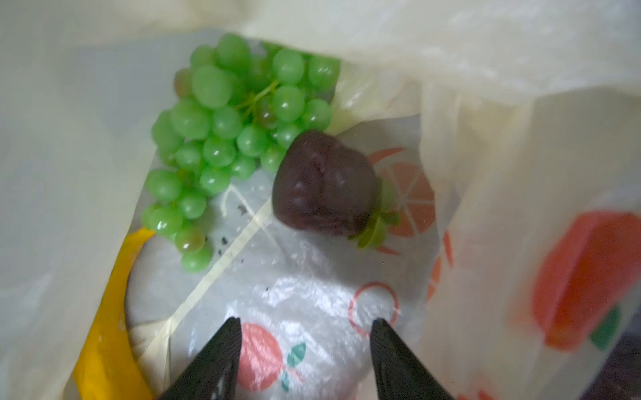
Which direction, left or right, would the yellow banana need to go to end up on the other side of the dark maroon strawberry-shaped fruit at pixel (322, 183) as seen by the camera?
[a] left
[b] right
b

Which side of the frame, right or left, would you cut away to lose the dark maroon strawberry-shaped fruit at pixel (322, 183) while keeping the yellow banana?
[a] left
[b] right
b

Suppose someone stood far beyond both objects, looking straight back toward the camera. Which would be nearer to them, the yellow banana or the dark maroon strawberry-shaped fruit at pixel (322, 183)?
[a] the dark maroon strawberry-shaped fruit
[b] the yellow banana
b

